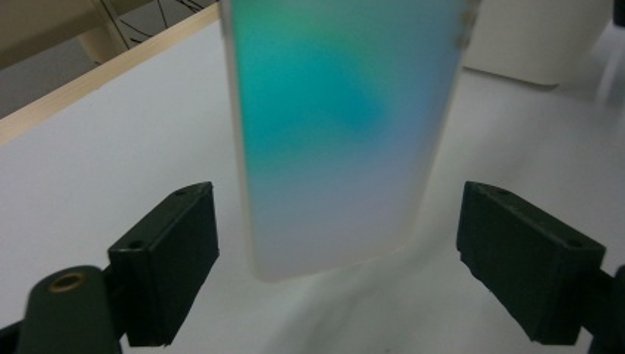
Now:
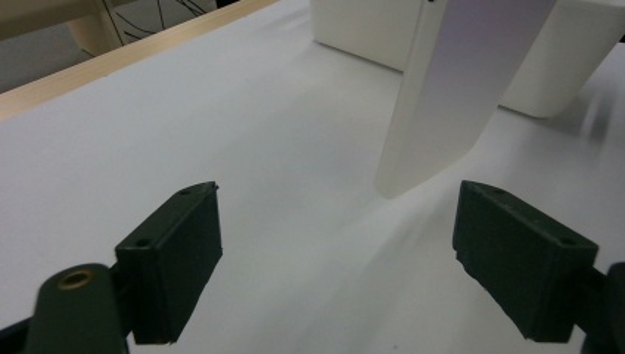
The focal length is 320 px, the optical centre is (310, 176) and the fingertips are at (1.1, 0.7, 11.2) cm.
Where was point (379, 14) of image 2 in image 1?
out of view
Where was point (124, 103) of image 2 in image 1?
[118, 112]
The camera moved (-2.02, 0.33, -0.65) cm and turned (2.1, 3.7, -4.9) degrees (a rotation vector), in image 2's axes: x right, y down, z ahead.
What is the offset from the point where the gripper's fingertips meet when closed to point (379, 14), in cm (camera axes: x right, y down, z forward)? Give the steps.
Same point in image 1: out of view, so can't triangulate
Depth by eye ≈ 29.7 cm
Right of the camera ≈ 6.4 cm
Down from the camera ≈ -15.2 cm
Offset = (right, down, depth) − fingertips = (6.4, -15.2, 29.7) − (1.1, 0.7, 11.2) = (5.3, -15.9, 18.5) cm
If I closed now, would that point be between the fingertips? no
